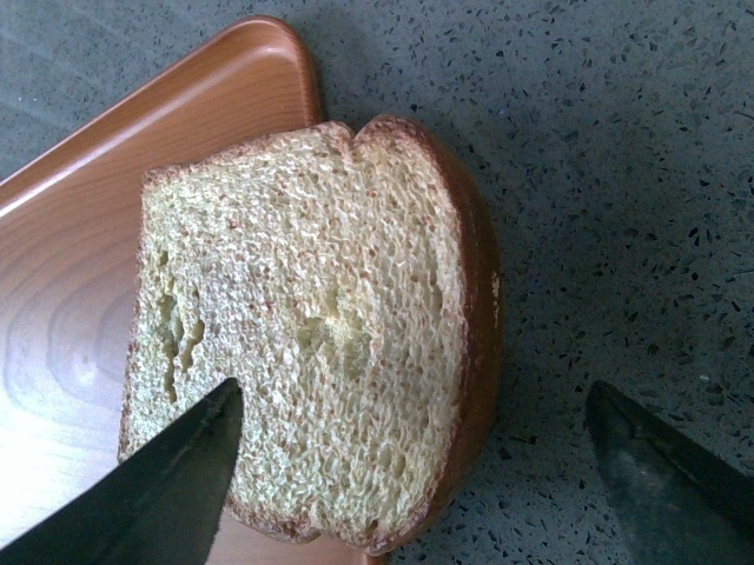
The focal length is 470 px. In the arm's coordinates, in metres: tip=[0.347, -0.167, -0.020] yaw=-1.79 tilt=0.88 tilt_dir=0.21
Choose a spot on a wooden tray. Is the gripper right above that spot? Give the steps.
Wooden tray: at (247, 85)
Spot straight below the gripper: (413, 393)
Gap right in the picture ≈ -0.083 m
Gap up in the picture ≈ 0.124 m
Picture right, in the arm's axes = (cos(yaw), sin(yaw)) = (cos(-1.79), sin(-1.79)) = (-0.217, -0.976)
Picture up, in the arm's axes = (-sin(yaw), cos(yaw)) = (0.976, -0.217)
Move = gap right × picture right + gap up × picture up = -0.083 × (-0.217, -0.976) + 0.124 × (0.976, -0.217) = (0.139, 0.054) m
New position = tip + move = (0.347, -0.167) + (0.139, 0.054) = (0.486, -0.113) m
Length of the move = √(0.139² + 0.054²) = 0.149 m
Lined up (within 0.02 m)? 0.149 ≥ 0.02, so no
